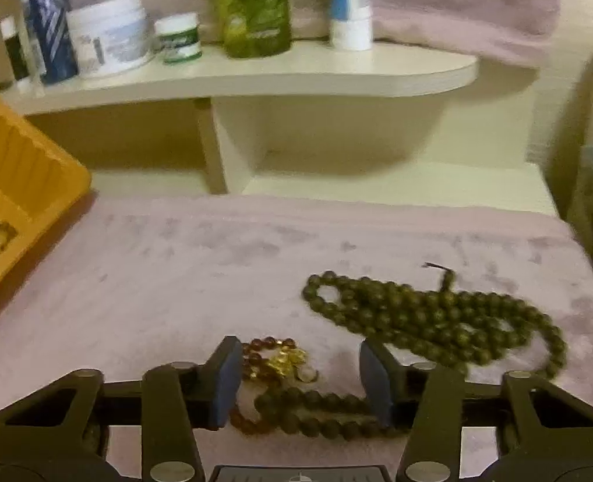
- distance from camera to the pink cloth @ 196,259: 25.3 centimetres.
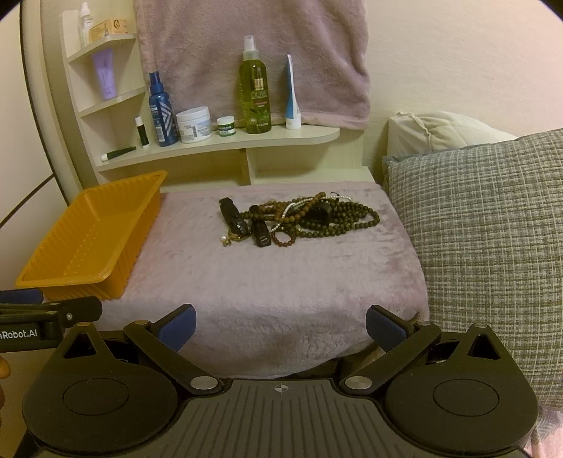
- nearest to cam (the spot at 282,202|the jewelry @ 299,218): The jewelry @ 299,218.
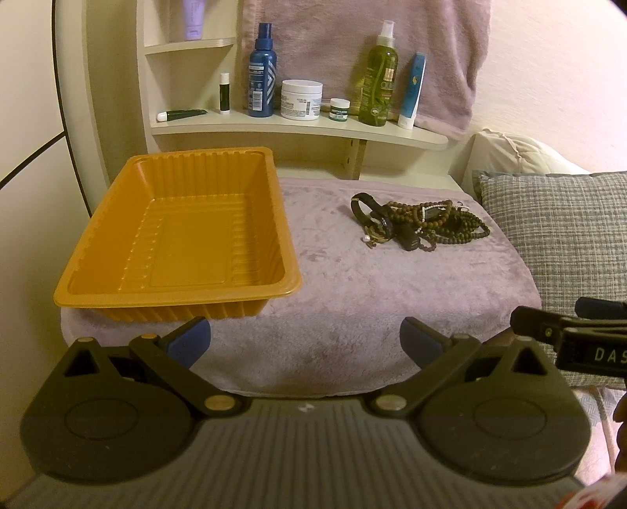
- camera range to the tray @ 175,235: 32.8 centimetres.
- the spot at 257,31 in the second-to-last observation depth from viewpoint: 33.7 centimetres.
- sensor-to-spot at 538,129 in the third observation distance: 48.8 centimetres.
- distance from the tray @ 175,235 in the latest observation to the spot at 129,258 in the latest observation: 6.4 centimetres.
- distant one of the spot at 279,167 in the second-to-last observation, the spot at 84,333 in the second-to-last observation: The spot at 279,167 in the second-to-last observation.
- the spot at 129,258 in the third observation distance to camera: 29.2 centimetres.
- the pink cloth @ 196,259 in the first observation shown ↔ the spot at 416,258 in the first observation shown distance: 12.8 centimetres.
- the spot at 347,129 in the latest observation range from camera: 40.0 centimetres.
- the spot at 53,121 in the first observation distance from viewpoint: 36.5 centimetres.
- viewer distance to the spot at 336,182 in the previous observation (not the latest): 45.4 centimetres.
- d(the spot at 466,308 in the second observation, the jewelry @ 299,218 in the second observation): 24.2 centimetres.
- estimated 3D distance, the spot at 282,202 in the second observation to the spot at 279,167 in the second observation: 15.7 centimetres.
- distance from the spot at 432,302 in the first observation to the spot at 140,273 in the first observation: 16.6 centimetres.
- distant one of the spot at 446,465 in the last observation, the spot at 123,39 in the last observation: The spot at 123,39 in the last observation.
